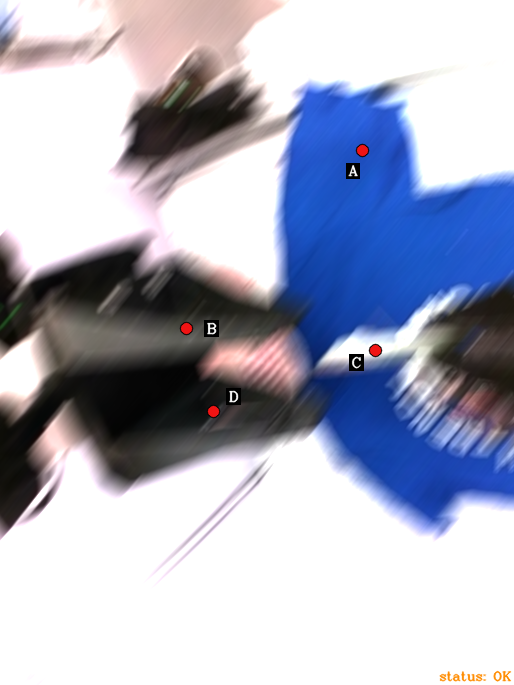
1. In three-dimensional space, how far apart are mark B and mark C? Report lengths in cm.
5.0
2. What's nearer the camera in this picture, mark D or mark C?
mark C
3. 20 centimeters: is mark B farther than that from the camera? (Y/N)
N
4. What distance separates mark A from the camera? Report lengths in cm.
34.1
